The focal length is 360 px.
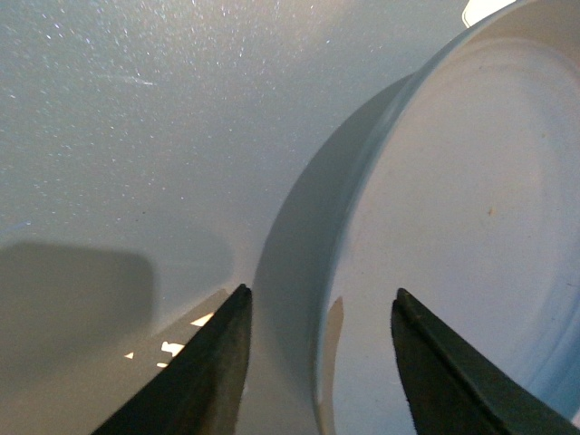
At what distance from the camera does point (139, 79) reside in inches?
3.51

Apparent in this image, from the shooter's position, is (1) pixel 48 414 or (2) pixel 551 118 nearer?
(1) pixel 48 414

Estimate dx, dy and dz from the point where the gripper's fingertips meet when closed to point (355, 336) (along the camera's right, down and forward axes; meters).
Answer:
(0.014, 0.018, 0.024)

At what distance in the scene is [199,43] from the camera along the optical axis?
94 millimetres

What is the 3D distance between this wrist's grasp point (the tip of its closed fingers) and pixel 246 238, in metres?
0.029

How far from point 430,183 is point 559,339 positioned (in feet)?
0.471

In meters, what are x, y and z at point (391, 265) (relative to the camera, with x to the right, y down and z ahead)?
(0.035, 0.015, 0.126)

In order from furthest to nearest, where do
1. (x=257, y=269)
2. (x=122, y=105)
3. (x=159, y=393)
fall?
(x=257, y=269) > (x=122, y=105) > (x=159, y=393)

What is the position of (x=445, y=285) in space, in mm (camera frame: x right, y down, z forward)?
(62, 25, 143)

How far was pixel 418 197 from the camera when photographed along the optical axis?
127 millimetres

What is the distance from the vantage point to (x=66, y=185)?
8.7 cm

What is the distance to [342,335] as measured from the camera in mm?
123

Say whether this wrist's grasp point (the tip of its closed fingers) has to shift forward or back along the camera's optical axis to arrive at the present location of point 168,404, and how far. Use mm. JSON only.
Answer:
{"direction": "back", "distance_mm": 40}

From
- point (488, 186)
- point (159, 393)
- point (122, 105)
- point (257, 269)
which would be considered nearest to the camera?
point (159, 393)

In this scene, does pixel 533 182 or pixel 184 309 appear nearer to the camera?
pixel 184 309

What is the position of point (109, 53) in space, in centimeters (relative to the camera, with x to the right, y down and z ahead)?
(-4.3, -4.0, 8.5)

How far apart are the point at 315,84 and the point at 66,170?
0.237 ft

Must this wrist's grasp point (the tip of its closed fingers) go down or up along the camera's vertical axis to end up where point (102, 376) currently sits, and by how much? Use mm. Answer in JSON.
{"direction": "down", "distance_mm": 21}

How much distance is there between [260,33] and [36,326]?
9.7 centimetres

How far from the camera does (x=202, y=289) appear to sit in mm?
108

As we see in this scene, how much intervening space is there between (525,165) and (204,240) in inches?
5.39

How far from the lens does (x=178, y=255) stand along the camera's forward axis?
10.2 cm

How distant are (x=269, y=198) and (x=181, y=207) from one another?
0.086ft

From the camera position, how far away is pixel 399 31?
11.7 cm

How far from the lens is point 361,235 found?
119 mm

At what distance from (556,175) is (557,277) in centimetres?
5.8
